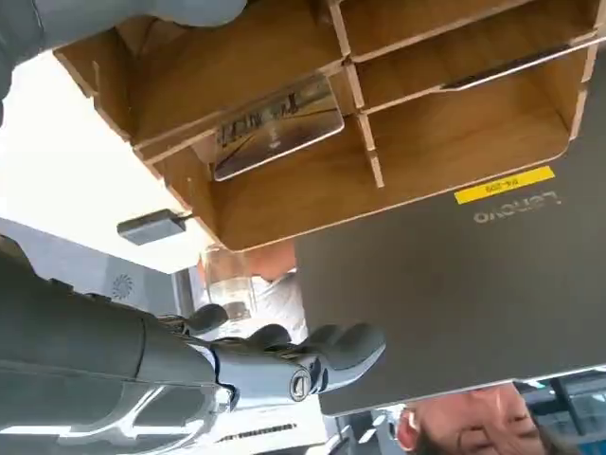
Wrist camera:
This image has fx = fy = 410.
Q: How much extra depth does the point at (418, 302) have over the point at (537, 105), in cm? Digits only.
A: 8.3
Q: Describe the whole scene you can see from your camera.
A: The view looks upside down, with a wooden organiser divided into compartments, one of which holds a card with a yellowish picture on it. Next to it is the dark back of an open Lenovo laptop with a yellow label, and part of a person's head shows beyond it. Grey robot fingers reach in from the left, and a clear cup-like object is visible behind them.
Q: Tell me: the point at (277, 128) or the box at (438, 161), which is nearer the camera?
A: point at (277, 128)
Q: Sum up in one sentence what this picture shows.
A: Grey robot hands are near a compartmented wooden organiser and an open Lenovo laptop, with a person partly visible behind the laptop.
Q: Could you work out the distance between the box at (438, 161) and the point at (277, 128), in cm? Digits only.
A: 10.5
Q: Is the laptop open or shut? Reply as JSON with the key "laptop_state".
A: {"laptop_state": "open"}
